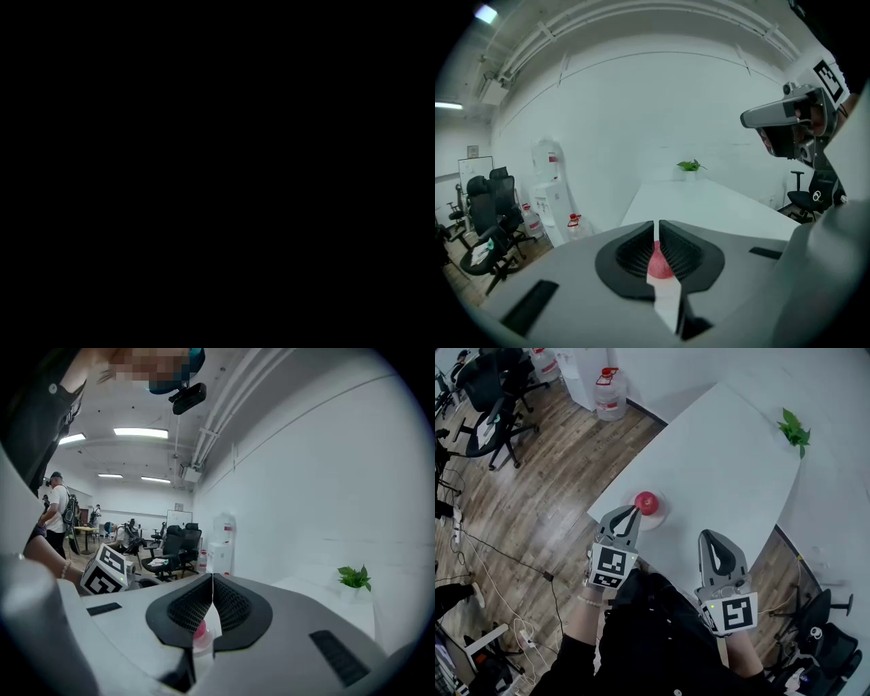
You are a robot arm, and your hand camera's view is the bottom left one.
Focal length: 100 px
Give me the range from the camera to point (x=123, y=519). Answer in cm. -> 382.4cm
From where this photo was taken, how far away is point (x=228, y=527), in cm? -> 148.5cm
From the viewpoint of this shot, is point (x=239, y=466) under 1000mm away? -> no
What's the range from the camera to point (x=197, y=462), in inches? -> 99.7in
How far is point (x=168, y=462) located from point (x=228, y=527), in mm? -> 3456mm
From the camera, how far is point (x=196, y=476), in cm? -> 320.2cm
